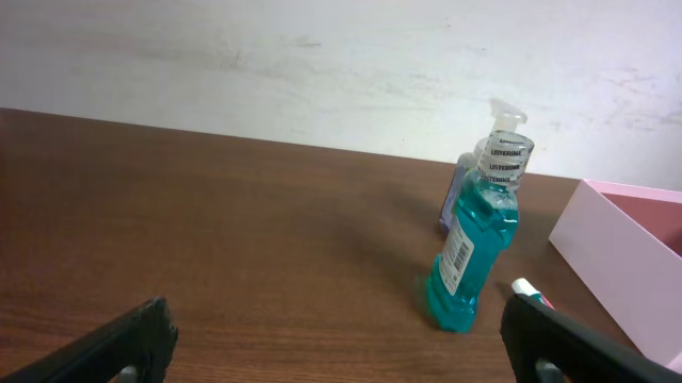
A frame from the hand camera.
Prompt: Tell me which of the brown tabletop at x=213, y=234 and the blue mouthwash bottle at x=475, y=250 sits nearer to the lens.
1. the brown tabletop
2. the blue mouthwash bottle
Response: 2.

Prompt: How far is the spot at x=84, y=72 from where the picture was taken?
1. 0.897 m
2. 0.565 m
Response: 2.

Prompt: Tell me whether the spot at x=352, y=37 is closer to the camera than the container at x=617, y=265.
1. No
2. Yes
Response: 1.

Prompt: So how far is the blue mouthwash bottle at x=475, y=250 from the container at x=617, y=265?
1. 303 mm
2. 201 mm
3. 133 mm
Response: 2.

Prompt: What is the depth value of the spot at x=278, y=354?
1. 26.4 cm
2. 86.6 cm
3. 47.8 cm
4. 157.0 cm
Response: 1.

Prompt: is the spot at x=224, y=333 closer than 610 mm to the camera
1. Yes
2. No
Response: 1.

